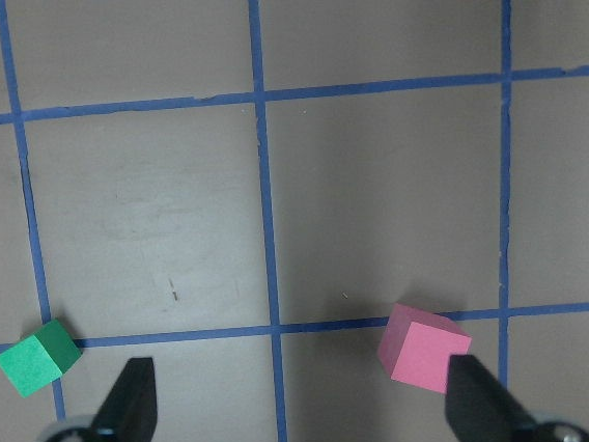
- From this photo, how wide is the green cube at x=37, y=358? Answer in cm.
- 4.9cm.
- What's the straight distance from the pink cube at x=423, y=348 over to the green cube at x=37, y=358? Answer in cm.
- 36.2cm.
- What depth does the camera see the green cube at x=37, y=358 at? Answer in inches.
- 18.1in.
